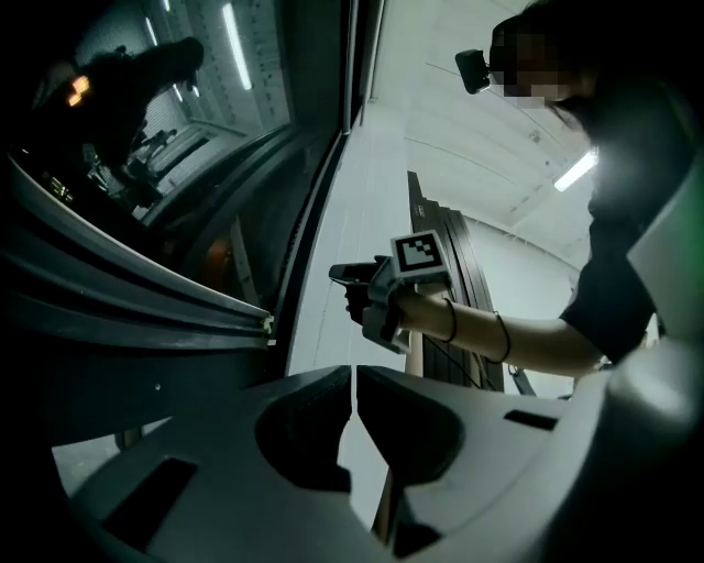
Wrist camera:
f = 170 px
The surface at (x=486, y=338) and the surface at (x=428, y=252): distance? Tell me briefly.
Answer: Straight line: 12.7 centimeters.
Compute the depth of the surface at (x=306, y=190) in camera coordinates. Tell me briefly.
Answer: Somewhere near 37.0 centimeters.
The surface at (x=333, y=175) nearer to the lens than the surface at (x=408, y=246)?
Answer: No.
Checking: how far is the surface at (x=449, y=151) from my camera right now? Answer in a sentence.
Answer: I'd say 128.9 centimeters.
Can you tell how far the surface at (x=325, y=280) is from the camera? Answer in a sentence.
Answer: That's 38.1 centimeters.
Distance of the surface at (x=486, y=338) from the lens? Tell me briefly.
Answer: Maybe 16.2 centimeters.
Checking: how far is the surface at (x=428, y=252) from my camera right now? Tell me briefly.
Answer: Looks like 19.3 centimeters.
